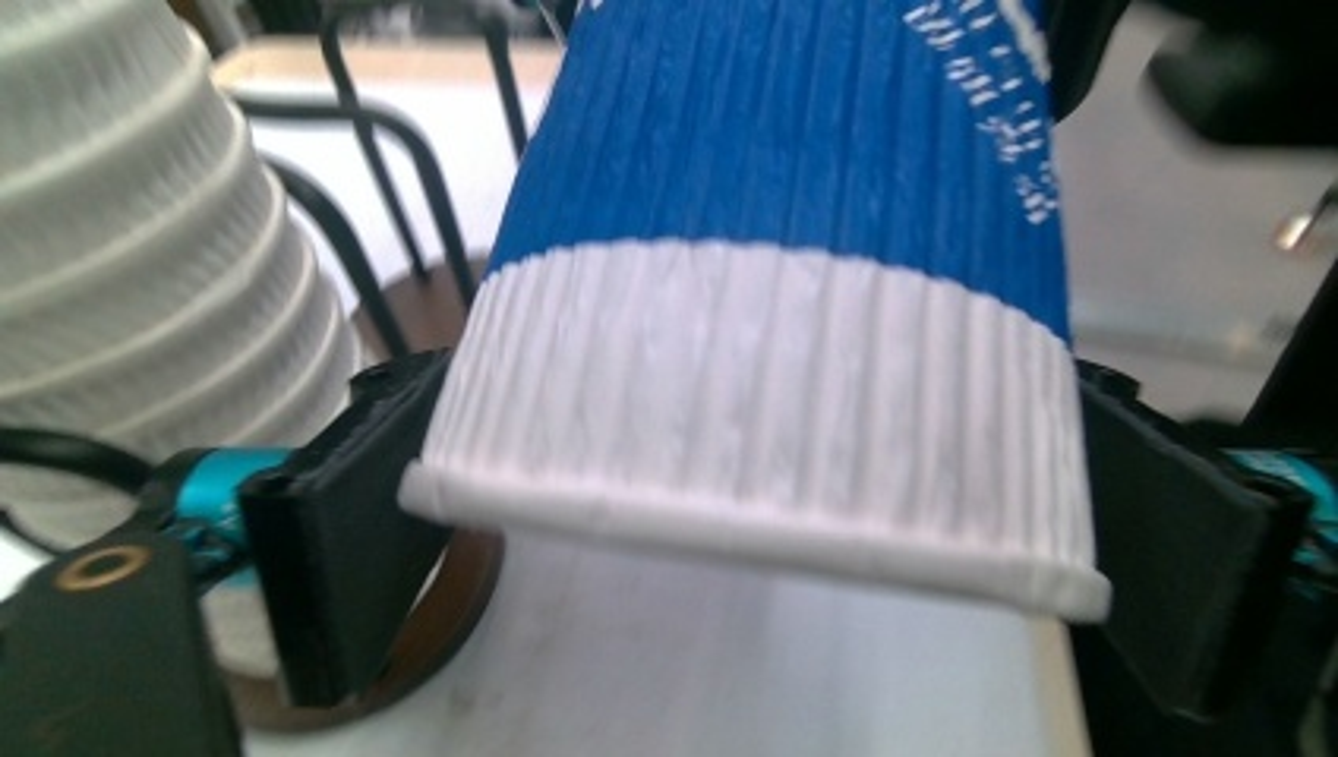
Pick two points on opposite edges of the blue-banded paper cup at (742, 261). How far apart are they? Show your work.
True size ~ 6.0 cm
Edges: (503, 224), (1065, 311)
Apparent size = sqrt((1065 - 503)**2 + (311 - 224)**2) = 569 px
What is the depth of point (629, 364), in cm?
6.5
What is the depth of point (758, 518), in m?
0.060
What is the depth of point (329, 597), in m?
0.069
